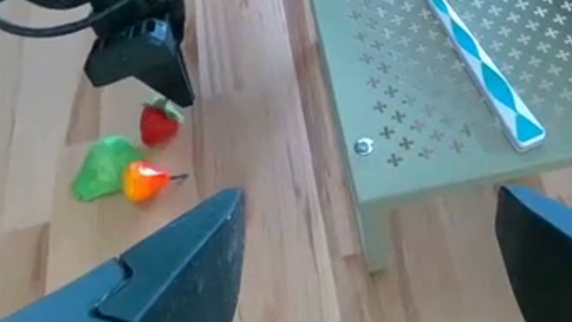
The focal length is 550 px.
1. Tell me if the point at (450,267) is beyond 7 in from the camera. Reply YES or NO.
YES
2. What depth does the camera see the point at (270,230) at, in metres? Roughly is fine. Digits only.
0.43
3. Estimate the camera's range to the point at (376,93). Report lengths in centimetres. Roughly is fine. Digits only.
29
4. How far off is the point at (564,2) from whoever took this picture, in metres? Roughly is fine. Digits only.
0.29
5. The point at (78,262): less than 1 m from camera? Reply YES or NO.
YES
